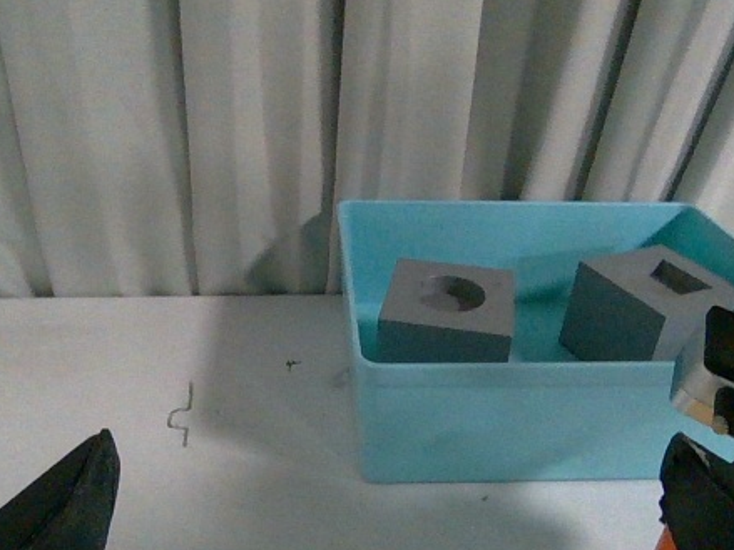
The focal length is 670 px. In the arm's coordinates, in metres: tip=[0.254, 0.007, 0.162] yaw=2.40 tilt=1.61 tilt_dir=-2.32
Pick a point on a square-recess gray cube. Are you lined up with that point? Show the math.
Square-recess gray cube: pixel (646, 310)
Spot straight below the gripper: below the image
Offset right in the image ~ 0.236 m
Offset up in the image ~ 0.336 m
Image right, in the arm's axes = (cos(yaw), sin(yaw)) = (cos(2.40), sin(2.40)) = (-0.737, 0.675)
Image up, in the arm's axes = (-sin(yaw), cos(yaw)) = (-0.675, -0.737)
Move = offset right * image right + offset up * image up = 0.236 * (-0.737, 0.675) + 0.336 * (-0.675, -0.737) = (-0.401, -0.088) m
Goal = tip + move = (0.254, 0.007) + (-0.401, -0.088) = (-0.147, -0.081) m
Length of the move = sqrt((-0.401)**2 + (-0.088)**2) = 0.411 m
Lined up (within 0.02 m)? 0.411 >= 0.02, so no
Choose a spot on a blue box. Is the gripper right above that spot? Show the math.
Blue box: pixel (519, 420)
Spot straight below the gripper: below the image
Offset right in the image ~ 0.122 m
Offset up in the image ~ 0.242 m
Image right, in the arm's axes = (cos(yaw), sin(yaw)) = (cos(2.40), sin(2.40)) = (-0.737, 0.675)
Image up, in the arm's axes = (-sin(yaw), cos(yaw)) = (-0.675, -0.737)
Move = offset right * image right + offset up * image up = 0.122 * (-0.737, 0.675) + 0.242 * (-0.675, -0.737) = (-0.253, -0.096) m
Goal = tip + move = (0.254, 0.007) + (-0.253, -0.096) = (0.001, -0.089) m
Length of the move = sqrt((-0.253)**2 + (-0.096)**2) = 0.271 m
Lined up (within 0.02 m)? 0.271 >= 0.02, so no
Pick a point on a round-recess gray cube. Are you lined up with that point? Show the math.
Round-recess gray cube: pixel (450, 313)
Spot straight below the gripper: below the image
Offset right in the image ~ 0.087 m
Offset up in the image ~ 0.306 m
Image right, in the arm's axes = (cos(yaw), sin(yaw)) = (cos(2.40), sin(2.40)) = (-0.737, 0.675)
Image up, in the arm's axes = (-sin(yaw), cos(yaw)) = (-0.675, -0.737)
Move = offset right * image right + offset up * image up = 0.087 * (-0.737, 0.675) + 0.306 * (-0.675, -0.737) = (-0.271, -0.167) m
Goal = tip + move = (0.254, 0.007) + (-0.271, -0.167) = (-0.017, -0.160) m
Length of the move = sqrt((-0.271)**2 + (-0.167)**2) = 0.318 m
Lined up (within 0.02 m)? 0.318 >= 0.02, so no
